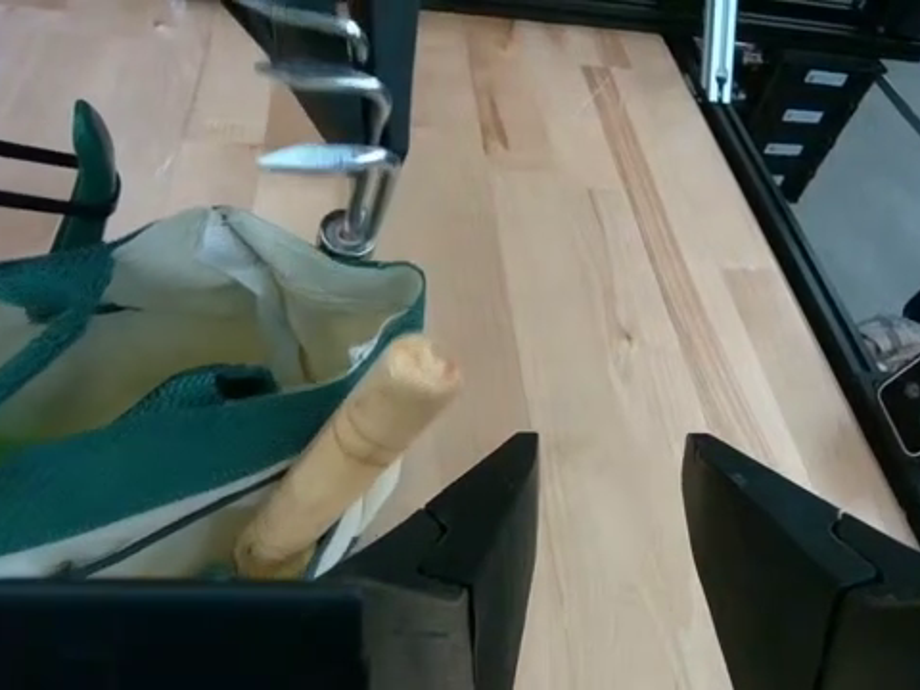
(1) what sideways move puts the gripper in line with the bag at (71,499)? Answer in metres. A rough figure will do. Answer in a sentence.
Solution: The lateral move that lines the hand up with the bag at (71,499) is 0.11 m left.
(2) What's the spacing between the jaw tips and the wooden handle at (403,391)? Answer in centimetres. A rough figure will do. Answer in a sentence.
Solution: Measured at the fingertips, my distance to the wooden handle at (403,391) is 4 cm.
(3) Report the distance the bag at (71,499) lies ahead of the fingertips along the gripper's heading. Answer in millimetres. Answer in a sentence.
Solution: To be level with the bag at (71,499), the gripper must still advance 8 mm.
